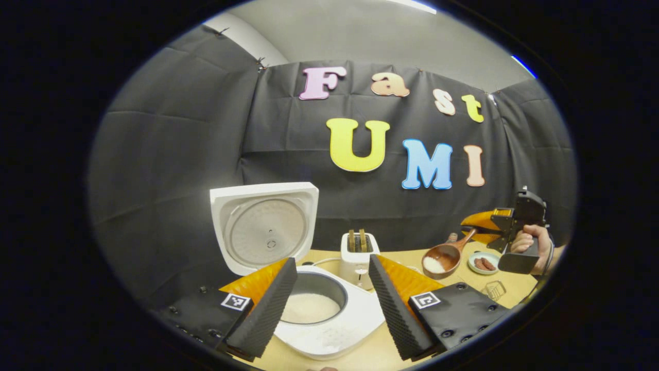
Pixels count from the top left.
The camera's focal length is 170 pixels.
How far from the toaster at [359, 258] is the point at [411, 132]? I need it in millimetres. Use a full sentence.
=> Measured point to point, the point at [411, 132] and the toaster at [359, 258] are 829 millimeters apart.
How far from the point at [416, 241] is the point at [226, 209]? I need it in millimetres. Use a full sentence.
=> Measured point to point, the point at [226, 209] and the point at [416, 241] are 1035 millimeters apart.
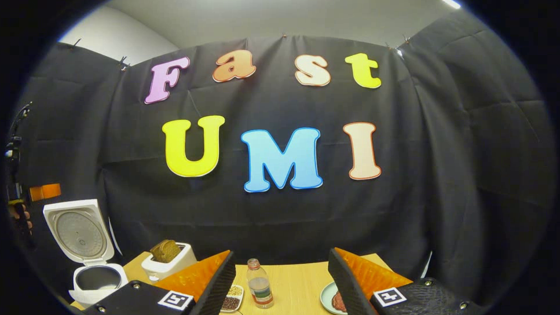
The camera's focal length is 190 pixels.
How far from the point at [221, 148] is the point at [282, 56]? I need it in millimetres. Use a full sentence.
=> Measured point to point, the point at [282, 56] and the point at [221, 148] are 670 millimeters apart.
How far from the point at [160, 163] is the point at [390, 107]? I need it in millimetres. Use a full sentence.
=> Measured point to point, the point at [390, 107] and the point at [160, 163] are 1247 millimeters apart.
